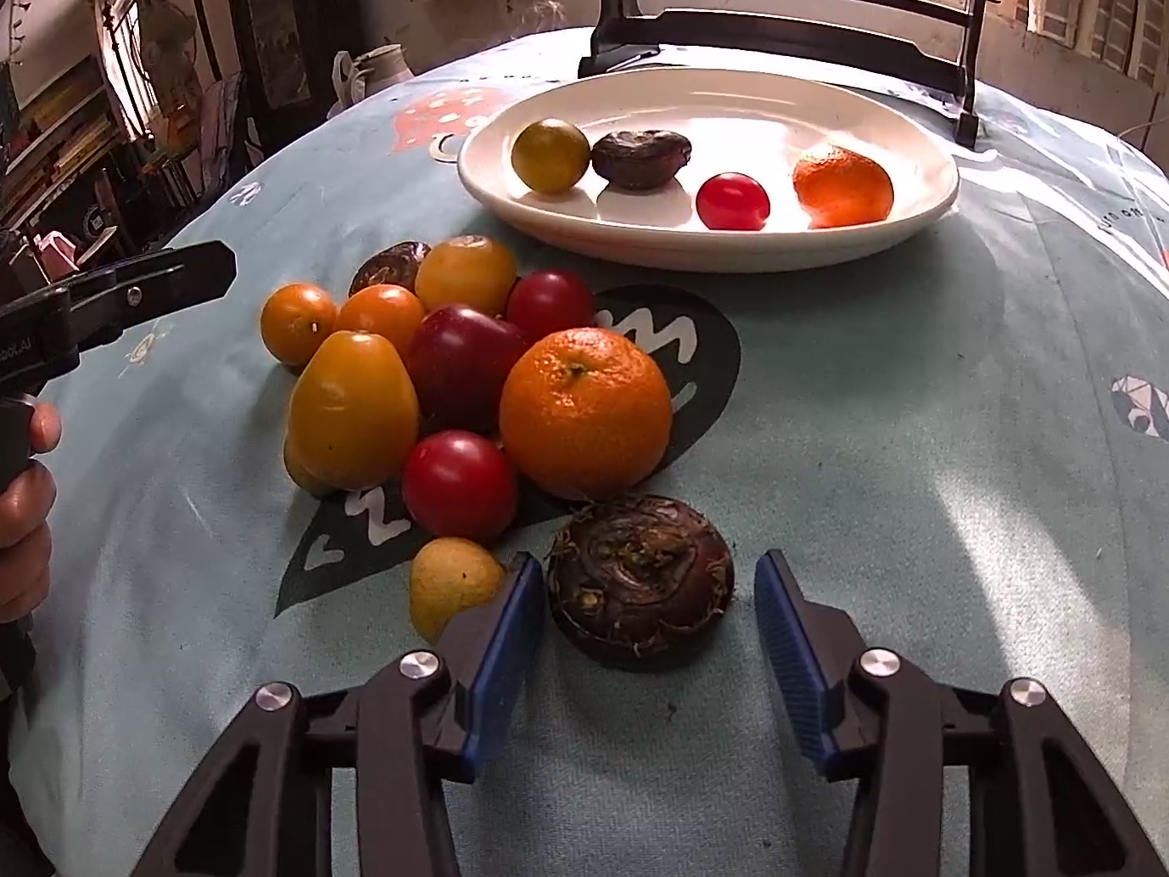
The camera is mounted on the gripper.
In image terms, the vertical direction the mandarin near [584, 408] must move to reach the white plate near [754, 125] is up.
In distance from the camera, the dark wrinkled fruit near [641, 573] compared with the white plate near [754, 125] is closer.
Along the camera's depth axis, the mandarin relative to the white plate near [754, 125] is closer.
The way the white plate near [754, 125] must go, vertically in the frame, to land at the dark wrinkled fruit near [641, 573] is down.
